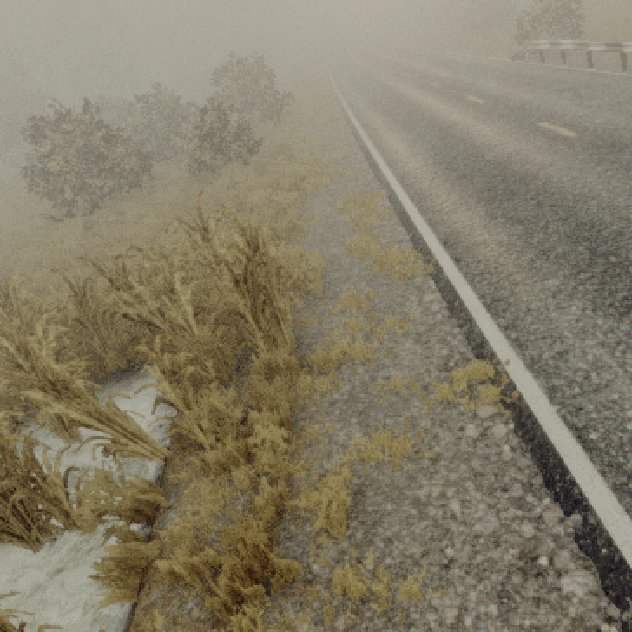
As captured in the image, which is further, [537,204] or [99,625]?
[537,204]

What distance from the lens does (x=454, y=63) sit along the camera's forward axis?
26013mm

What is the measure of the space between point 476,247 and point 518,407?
10.9ft

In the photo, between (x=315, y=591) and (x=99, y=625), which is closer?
(x=315, y=591)

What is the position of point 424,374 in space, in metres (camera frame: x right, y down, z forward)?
(1.16, 0.58, 6.00)

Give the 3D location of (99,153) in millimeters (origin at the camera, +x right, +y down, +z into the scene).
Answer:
(-7271, -5534, 18336)

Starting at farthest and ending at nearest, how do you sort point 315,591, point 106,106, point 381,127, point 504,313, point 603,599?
1. point 106,106
2. point 381,127
3. point 504,313
4. point 315,591
5. point 603,599

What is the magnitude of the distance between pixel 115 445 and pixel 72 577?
1.23 m

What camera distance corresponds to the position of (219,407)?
5.73 m

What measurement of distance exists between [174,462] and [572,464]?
395cm

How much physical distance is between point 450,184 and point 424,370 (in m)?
5.48

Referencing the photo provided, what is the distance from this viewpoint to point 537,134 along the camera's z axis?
37.3 ft

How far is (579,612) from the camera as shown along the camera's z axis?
3561 millimetres

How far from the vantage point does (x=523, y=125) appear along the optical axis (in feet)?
40.2

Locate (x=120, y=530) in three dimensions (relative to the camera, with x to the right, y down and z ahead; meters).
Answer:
(-1.74, 1.87, 5.32)

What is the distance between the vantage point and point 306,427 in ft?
18.6

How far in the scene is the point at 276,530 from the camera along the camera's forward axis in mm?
4548

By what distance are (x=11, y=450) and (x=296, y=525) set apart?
272 centimetres

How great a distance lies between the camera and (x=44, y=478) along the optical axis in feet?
18.5

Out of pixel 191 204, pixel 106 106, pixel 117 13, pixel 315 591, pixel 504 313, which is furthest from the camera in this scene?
pixel 117 13

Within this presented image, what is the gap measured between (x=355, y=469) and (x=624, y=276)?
3602mm

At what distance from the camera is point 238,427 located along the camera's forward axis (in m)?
5.77

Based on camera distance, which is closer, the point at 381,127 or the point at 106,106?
the point at 381,127
